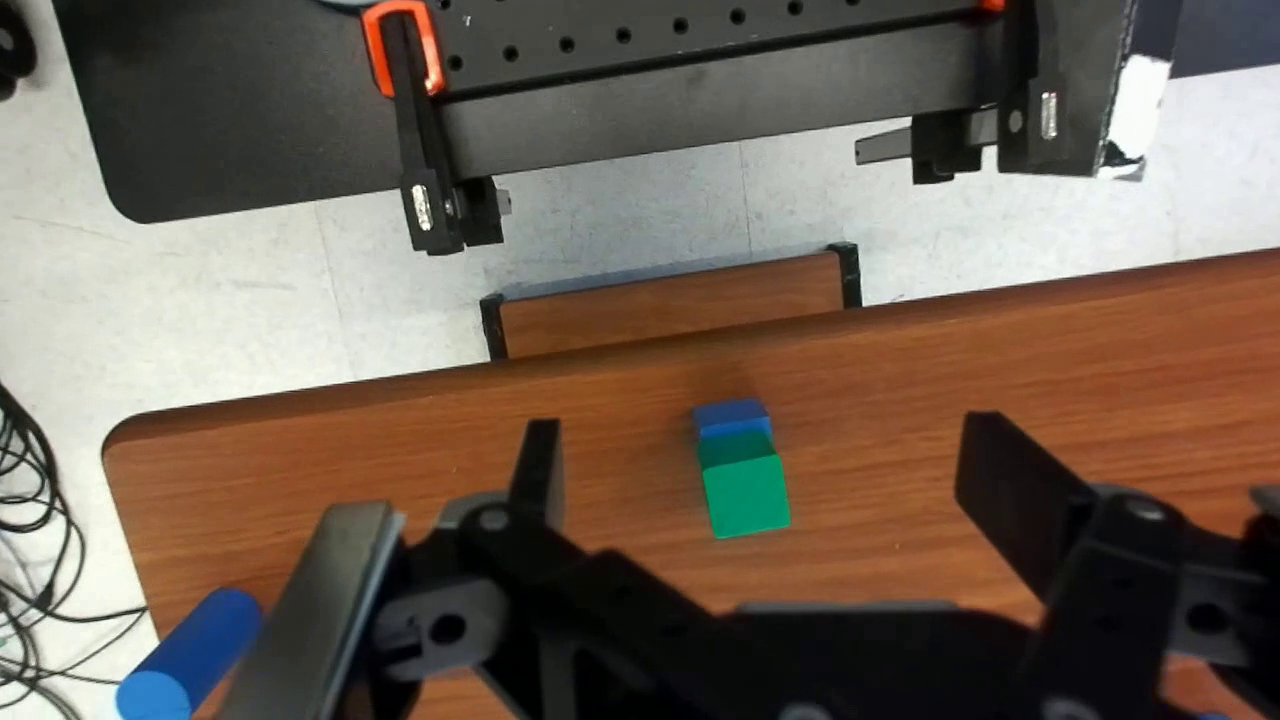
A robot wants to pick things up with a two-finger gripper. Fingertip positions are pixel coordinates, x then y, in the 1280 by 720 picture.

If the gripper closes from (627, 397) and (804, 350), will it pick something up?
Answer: No

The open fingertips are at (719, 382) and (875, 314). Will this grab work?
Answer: No

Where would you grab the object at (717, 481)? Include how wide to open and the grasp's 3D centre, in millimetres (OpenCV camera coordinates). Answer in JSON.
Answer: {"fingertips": [[673, 477], [801, 451]], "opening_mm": 53, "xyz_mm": [39, 41, 298]}

